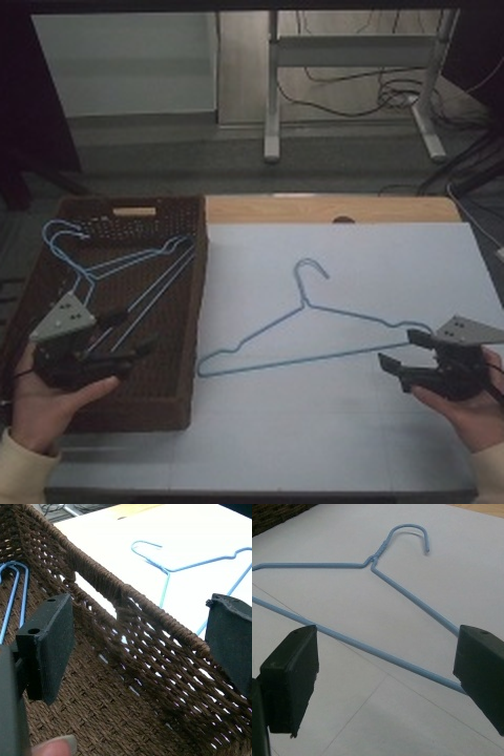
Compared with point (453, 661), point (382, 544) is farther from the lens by 4 in.
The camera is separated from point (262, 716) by 2 in.
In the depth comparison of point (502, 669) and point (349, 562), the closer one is point (502, 669).
